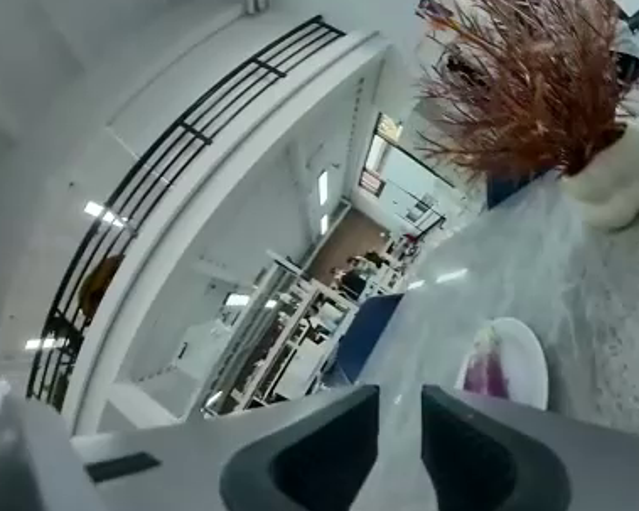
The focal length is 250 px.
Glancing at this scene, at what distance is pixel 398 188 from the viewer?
4.765 meters

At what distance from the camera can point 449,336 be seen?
36.2 cm

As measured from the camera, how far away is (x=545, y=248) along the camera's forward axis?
23.6 cm

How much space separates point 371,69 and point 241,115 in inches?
83.16

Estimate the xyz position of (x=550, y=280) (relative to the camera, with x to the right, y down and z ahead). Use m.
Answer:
(0.248, 0.026, 0.201)

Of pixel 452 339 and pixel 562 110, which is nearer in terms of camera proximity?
pixel 562 110

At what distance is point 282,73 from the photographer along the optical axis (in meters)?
2.997

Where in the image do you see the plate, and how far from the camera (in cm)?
(521, 356), 18.4 cm

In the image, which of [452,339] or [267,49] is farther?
[267,49]

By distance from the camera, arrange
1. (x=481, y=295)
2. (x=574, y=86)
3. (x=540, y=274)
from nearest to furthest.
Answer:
(x=574, y=86) → (x=540, y=274) → (x=481, y=295)

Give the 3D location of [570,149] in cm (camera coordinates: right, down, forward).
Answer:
(19.8, -9.5, 13.5)

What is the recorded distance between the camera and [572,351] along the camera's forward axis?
0.432 ft

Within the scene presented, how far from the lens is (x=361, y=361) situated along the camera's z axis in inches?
30.37

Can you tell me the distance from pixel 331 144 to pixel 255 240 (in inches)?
82.47

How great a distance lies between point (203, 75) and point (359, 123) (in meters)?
2.778

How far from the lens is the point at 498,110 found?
160mm

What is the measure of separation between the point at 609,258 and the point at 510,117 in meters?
0.161

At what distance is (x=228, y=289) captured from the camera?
4.298 metres

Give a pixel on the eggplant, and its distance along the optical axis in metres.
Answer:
[486, 375], 0.183 metres
